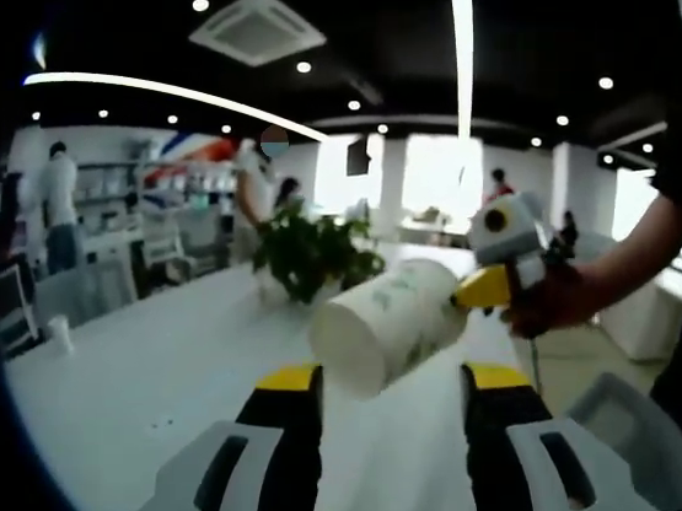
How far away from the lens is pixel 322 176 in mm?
5704

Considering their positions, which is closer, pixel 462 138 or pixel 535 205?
pixel 535 205

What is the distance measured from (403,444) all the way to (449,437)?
7.3 cm

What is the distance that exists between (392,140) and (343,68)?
2.410 meters

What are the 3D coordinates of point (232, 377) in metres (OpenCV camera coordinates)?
(-0.227, 0.241, 0.456)

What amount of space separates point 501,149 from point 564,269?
5308mm

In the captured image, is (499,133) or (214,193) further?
(214,193)

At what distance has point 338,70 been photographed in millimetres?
2977

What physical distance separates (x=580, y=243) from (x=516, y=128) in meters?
2.693

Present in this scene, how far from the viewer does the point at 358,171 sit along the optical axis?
7.159 ft

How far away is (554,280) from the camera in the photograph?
19.1 cm

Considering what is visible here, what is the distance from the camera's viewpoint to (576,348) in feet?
5.024

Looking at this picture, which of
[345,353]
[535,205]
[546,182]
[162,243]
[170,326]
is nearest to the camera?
[345,353]

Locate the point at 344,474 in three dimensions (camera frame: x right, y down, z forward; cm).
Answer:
(-1.1, 29.2, 26.1)

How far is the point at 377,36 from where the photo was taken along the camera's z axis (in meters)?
2.073

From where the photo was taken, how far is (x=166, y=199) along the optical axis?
3.983 metres

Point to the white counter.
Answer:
[150, 383]

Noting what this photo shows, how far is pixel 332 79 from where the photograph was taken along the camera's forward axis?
326.0 cm
